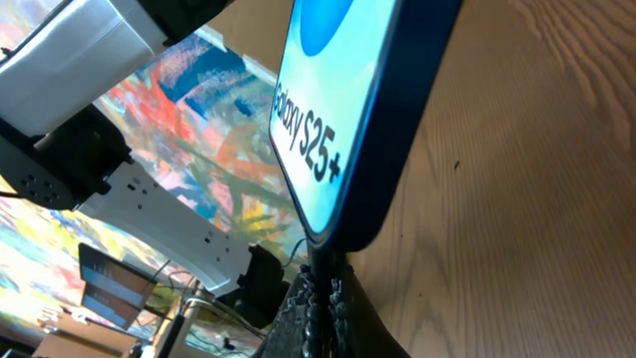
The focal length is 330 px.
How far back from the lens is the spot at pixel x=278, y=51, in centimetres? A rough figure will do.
81 centimetres
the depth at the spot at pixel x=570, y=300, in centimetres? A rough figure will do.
24 centimetres
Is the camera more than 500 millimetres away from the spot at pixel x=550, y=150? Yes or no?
No
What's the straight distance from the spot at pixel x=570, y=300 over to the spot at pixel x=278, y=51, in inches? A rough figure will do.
30 inches
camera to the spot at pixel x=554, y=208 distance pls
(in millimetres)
282 millimetres
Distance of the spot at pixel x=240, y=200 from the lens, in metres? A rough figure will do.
1.27 metres
